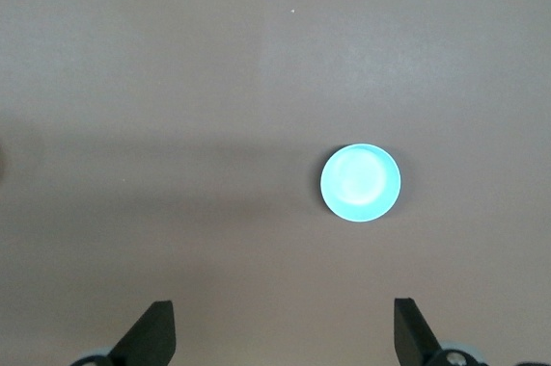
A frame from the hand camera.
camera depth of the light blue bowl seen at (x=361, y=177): 59 cm
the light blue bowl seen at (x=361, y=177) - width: 12 cm
